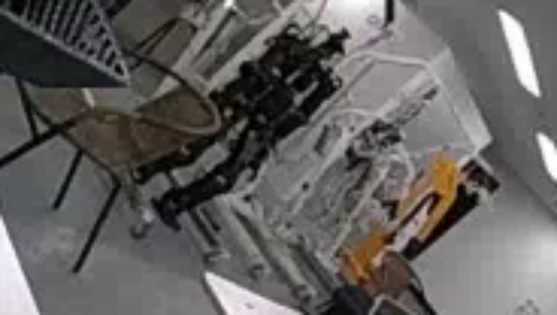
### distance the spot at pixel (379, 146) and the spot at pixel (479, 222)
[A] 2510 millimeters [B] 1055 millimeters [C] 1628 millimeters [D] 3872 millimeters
[D] 3872 millimeters

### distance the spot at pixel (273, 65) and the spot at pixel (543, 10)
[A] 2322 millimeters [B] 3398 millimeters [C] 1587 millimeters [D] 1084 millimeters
[A] 2322 millimeters

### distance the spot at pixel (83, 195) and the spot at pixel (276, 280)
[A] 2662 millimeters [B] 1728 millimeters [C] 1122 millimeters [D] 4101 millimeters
[B] 1728 millimeters

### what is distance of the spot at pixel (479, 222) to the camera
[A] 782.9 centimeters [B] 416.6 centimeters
[A] 782.9 centimeters

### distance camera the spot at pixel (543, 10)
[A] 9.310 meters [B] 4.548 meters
[B] 4.548 meters

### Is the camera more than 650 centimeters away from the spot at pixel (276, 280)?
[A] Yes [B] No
[B] No

